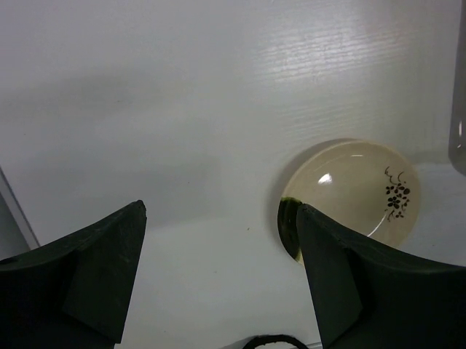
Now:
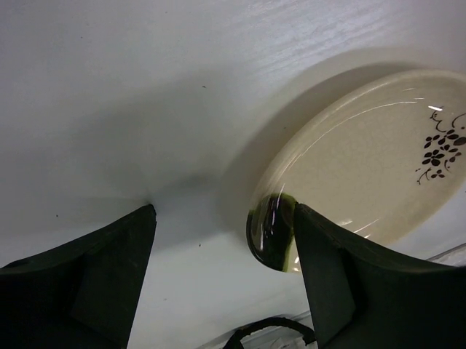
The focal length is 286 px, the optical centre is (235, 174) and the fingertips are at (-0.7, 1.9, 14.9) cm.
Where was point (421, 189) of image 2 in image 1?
[390, 225]
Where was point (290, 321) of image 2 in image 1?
[300, 343]
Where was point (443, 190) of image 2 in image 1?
[404, 227]
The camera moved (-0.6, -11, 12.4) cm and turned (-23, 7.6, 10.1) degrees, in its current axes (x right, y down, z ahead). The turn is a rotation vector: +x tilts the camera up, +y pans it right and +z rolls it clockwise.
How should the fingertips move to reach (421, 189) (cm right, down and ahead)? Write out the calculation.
Match in image 1: (390, 225)
Lens distortion: small
With the camera's turn undone = (390, 225) rotated by (23, -7.6, -10.1) degrees = (343, 85)
Disparity in y = 85 - 189 = -104 px
Pixels from centre = 85 - 174 = -89 px
Depth = (focal length × move down - pixels from centre × move ahead) / disparity = (286 × (-11) - (-89) × 12.4) / (-104) = (-3146 - (-1103.6)) / (-104) = -2042.4 / (-104) = 19.6 cm
Right of the camera = (x - centre x) × depth / focal length = (421 - 235) × 19.6 / 286 = 12.7 cm
Down from the camera = (y - centre y) × depth / focal length = (189 - 174) × 19.6 / 286 = 1.0 cm
From the fingertips = (right, down, depth) - fingertips = (12.7, 1.0, 19.6) - (-0.7, 1.9, 14.9) = (13.4, -0.9, 4.7) cm
If I closed now, would that point be between the fingertips? no
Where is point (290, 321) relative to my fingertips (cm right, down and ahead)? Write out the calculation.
Match in image 1: (300, 343)
Lens distortion: small
With the camera's turn undone = (300, 343) rotated by (23, -7.6, -10.1) degrees = (270, 202)
Disparity in y = 202 - 321 = -119 px
Pixels from centre = 202 - 174 = 28 px
Depth = (focal length × move down - pixels from centre × move ahead) / disparity = (286 × (-11) - 28 × 12.4) / (-119) = (-3146 - 347.2) / (-119) = -3493.2 / (-119) = 29.4 cm
Right of the camera ≈ 5.7 cm
Down from the camera ≈ 15.3 cm
From the fingertips = (right, down, depth) - fingertips = (5.7, 15.3, 29.4) - (-0.7, 1.9, 14.9) = (6.4, 13.4, 14.5) cm
If I closed now, would that point be between the fingertips? no
